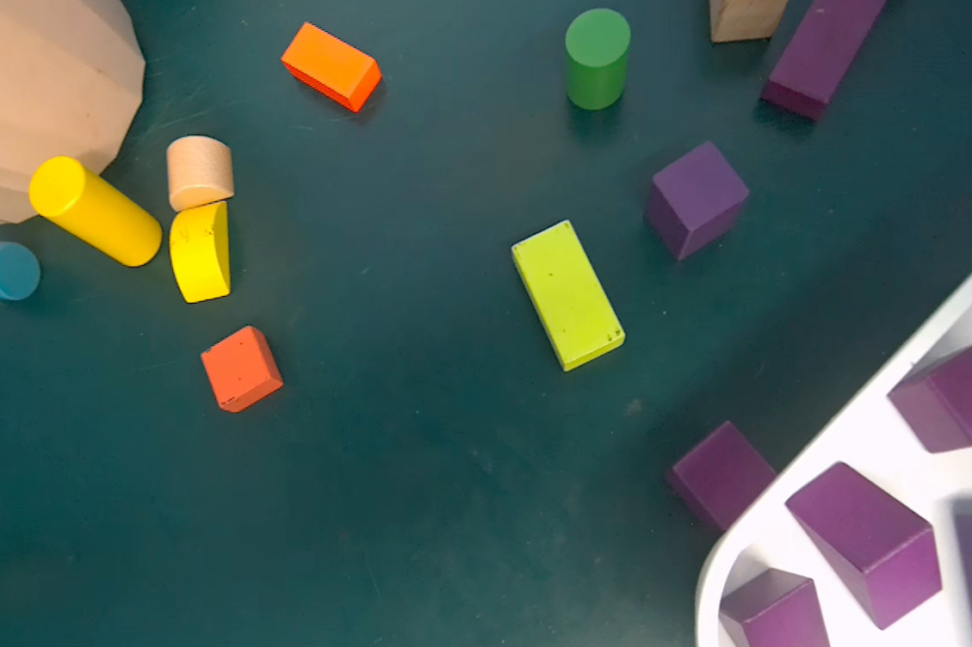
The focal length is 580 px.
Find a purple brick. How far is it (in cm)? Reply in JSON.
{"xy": [844, 10], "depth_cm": 26.8}
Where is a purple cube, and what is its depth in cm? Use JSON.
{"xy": [872, 537], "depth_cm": 21.6}
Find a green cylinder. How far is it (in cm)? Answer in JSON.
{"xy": [597, 35], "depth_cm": 26.9}
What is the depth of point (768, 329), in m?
0.261
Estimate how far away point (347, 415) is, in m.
0.285
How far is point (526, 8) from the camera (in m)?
0.314
